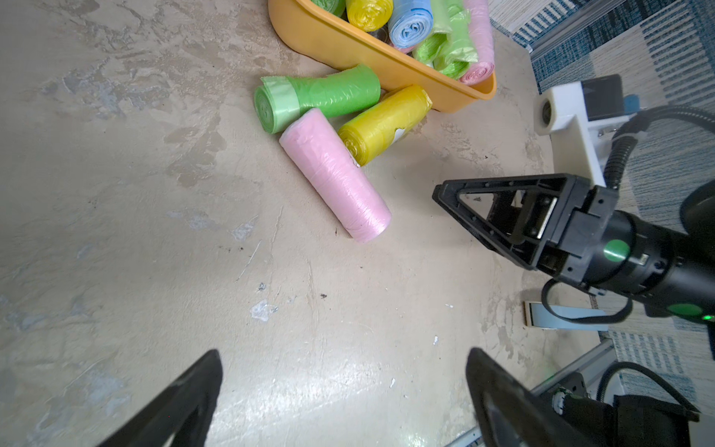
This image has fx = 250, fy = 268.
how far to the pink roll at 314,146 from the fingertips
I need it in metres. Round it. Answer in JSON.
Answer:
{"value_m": 0.19}
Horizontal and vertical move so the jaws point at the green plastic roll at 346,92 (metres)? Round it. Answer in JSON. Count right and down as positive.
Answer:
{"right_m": 0.00, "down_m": -0.08}
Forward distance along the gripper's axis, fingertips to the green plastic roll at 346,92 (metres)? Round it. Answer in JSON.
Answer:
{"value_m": 0.24}
